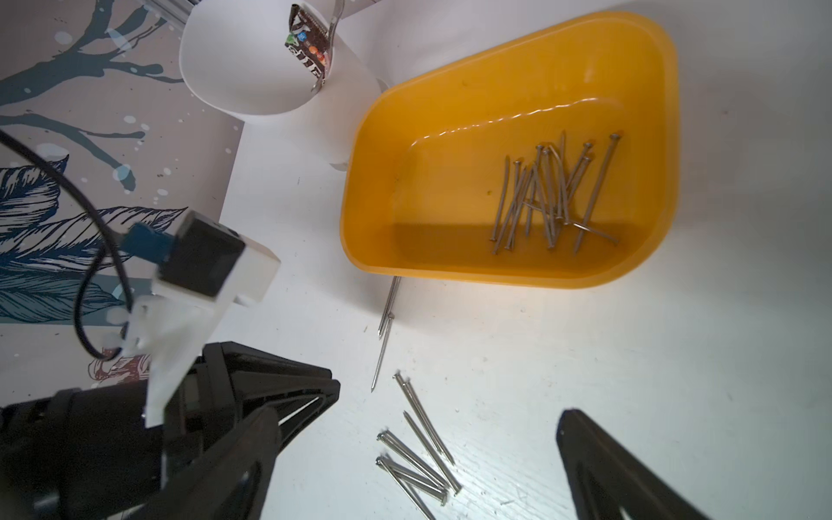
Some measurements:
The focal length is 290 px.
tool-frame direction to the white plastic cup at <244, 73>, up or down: up
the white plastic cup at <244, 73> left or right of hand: left
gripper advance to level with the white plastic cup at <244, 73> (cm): 28.3
